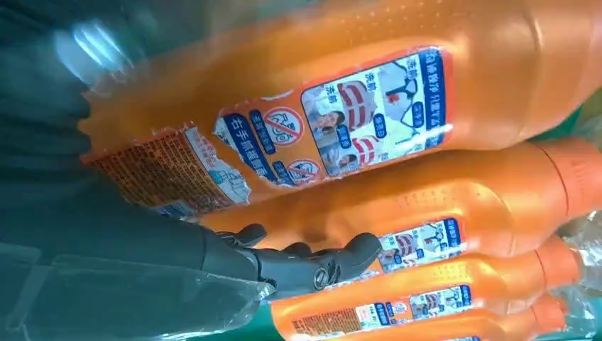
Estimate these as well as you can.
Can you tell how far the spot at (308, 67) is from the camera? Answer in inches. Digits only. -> 4.8
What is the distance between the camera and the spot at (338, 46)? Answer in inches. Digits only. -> 4.7
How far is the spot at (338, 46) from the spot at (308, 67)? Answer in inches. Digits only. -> 0.6
